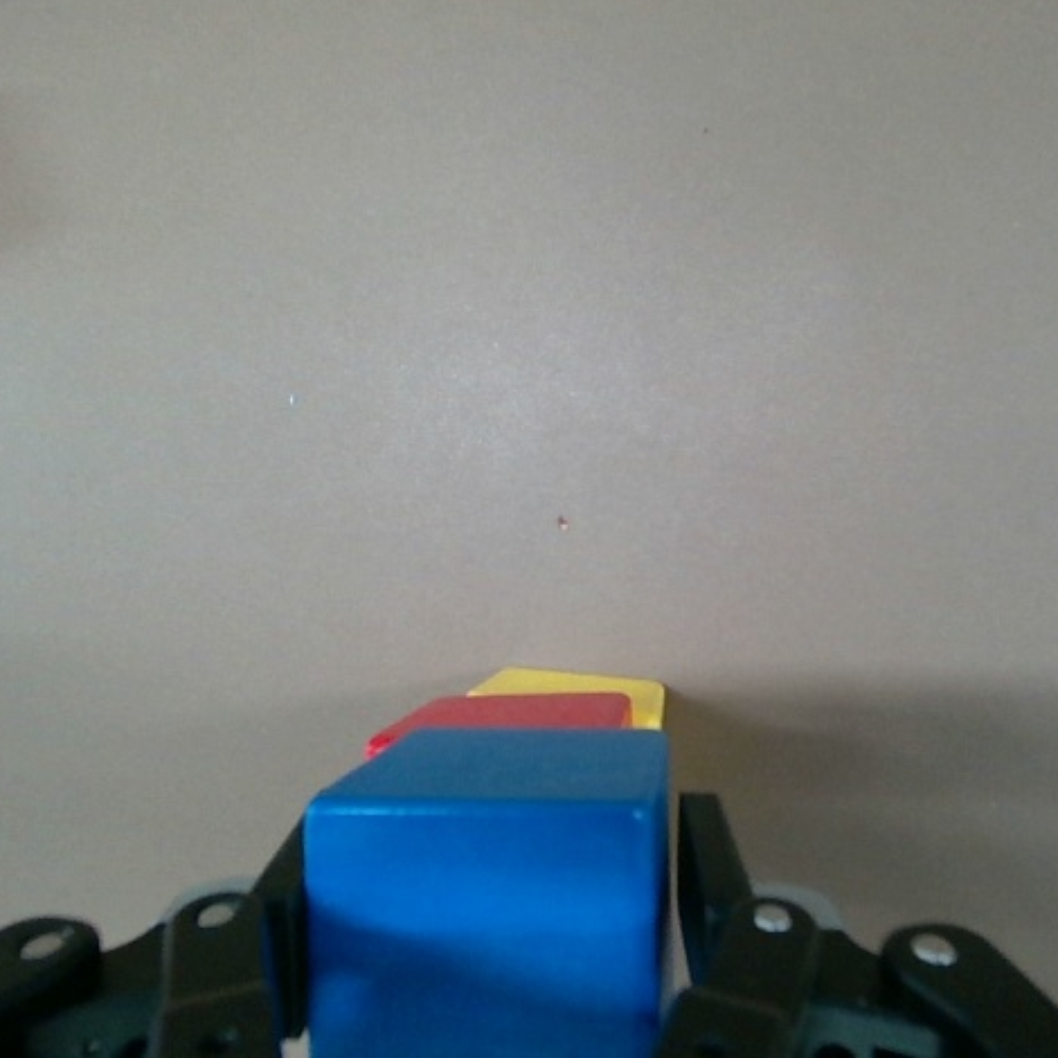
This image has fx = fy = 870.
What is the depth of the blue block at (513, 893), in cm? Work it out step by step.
True size ≈ 4.9 cm
Opposite edges: (307, 893), (665, 893)
Apparent size = 665 − 307 = 358 px
Depth = focal length × true size / apparent size = 870 × 4.9 / 358 = 11.9 cm
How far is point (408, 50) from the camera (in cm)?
27.4
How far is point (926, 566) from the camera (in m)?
0.251
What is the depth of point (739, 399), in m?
0.259
